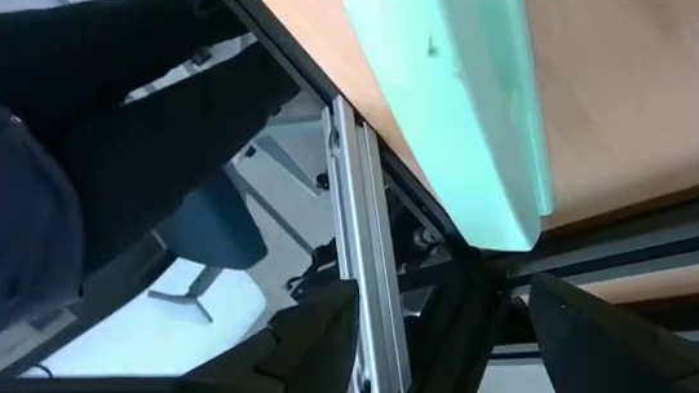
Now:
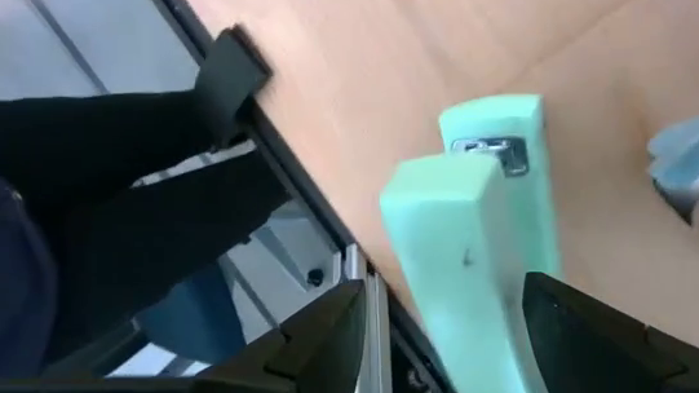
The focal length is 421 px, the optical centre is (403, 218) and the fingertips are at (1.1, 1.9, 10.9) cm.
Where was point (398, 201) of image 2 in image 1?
out of view
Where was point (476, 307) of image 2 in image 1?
[443, 100]
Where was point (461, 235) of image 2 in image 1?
[423, 21]
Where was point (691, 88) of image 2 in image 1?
out of view
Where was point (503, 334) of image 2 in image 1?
[474, 129]
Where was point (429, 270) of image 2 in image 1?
[395, 66]
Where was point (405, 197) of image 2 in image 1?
out of view
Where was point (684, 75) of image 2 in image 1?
out of view
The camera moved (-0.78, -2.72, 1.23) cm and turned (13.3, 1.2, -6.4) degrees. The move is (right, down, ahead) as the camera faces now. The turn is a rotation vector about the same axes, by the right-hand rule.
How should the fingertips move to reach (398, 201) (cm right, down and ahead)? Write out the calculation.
In image 1: out of view, so can't triangulate
Depth by eye ≈ 10.1 cm
Right of the camera = (x - centre x) · depth / focal length = (398 - 403) · 10.1 / 421 = -0.1 cm
Down from the camera = (y - centre y) · depth / focal length = (201 - 218) · 10.1 / 421 = -0.4 cm
From the fingertips = (right, down, depth) - fingertips = (-0.1, -0.4, 10.1) - (1.1, 1.9, 10.9) = (-1.2, -2.3, -0.8) cm
Between the fingers? no
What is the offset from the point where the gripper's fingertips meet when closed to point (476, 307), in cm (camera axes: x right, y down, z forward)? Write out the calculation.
In image 1: (443, 100)
Lens distortion: small
With the camera's turn undone = (443, 100) rotated by (-13.3, -1.2, 6.4) degrees = (440, 205)
Disparity in y = 205 - 307 = -102 px
Pixels from centre = 205 - 218 = -13 px
Depth = (focal length · move down - pixels from centre · move ahead) / disparity = (421 · (-2.72) - (-13) · 1.23) / (-102) = (-1145.12 - (-15.99)) / (-102) = -1129.13 / (-102) = 11.1 cm
Right of the camera = (x - centre x) · depth / focal length = (476 - 403) · 11.1 / 421 = 1.9 cm
Down from the camera = (y - centre y) · depth / focal length = (307 - 218) · 11.1 / 421 = 2.3 cm
From the fingertips = (right, down, depth) - fingertips = (1.9, 2.3, 11.1) - (1.1, 1.9, 10.9) = (0.8, 0.4, 0.2) cm
Between the fingers? yes
